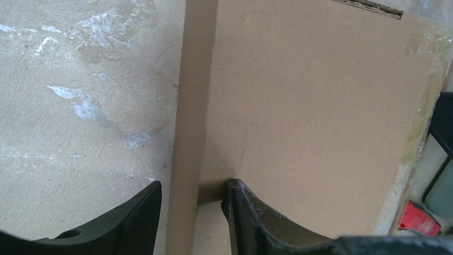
Input: From the wrist camera view, is the brown cardboard express box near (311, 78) on the gripper's left side?
Output: Nope.
Input: In gripper-forward terms, how far away is the brown cardboard express box from the tips? In cm, please.
Output: 4.2 cm.
